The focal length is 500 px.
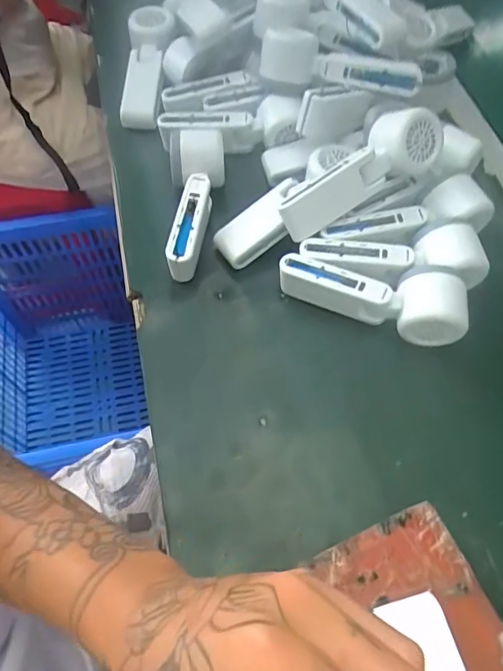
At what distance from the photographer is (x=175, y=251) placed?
455 millimetres

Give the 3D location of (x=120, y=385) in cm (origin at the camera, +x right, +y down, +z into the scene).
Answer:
(-32.1, 12.3, 121.4)

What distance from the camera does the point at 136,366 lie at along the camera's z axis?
1231 mm

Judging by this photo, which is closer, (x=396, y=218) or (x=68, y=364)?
(x=396, y=218)

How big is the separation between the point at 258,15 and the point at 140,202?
0.894ft

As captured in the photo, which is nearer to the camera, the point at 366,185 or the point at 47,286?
the point at 366,185

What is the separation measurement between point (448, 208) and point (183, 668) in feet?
1.386

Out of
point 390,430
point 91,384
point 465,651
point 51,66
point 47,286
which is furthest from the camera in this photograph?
point 91,384

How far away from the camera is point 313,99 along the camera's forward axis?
473 millimetres

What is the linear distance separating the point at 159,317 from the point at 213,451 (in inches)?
5.03

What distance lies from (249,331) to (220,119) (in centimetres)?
24.9

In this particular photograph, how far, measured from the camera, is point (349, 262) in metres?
0.447

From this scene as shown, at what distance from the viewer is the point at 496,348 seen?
0.447 meters

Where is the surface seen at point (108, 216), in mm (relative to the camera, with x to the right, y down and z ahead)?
(-270, -224, 933)

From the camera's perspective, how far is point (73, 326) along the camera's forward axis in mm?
1258

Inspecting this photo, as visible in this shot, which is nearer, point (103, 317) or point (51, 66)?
point (51, 66)

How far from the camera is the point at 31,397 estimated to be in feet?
3.868

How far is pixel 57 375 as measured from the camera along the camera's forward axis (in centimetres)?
123.0

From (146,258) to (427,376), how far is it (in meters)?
0.483

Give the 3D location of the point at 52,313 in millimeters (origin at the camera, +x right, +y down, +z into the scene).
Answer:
(-459, -52, 1144)

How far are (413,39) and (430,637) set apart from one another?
1.878 ft

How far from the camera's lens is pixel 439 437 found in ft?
1.358

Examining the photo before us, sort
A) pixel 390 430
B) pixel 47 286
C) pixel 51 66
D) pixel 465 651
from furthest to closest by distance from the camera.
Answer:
pixel 47 286, pixel 51 66, pixel 390 430, pixel 465 651
